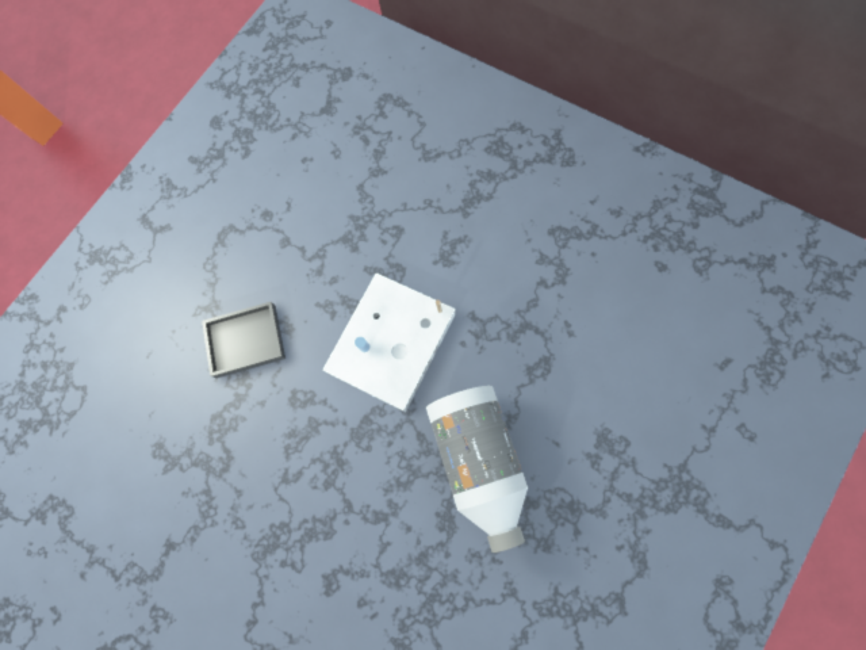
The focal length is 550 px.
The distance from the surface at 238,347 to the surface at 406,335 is 18.1 cm.
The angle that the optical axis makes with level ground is 73 degrees.
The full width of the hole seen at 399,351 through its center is 1.7 cm.
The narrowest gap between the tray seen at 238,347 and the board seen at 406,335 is 4.7 cm.
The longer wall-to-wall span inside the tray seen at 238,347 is 7.0 cm.
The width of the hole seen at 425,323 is 1.1 cm.
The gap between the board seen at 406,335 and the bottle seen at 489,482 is 2.5 cm.
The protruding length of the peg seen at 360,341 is 2.1 cm.
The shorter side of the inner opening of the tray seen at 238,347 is 5.5 cm.
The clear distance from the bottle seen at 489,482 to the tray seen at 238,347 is 16.4 cm.
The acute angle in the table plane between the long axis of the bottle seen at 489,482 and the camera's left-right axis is 73 degrees.
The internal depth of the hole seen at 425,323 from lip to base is 1.0 cm.
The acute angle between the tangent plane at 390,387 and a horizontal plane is 0 degrees.
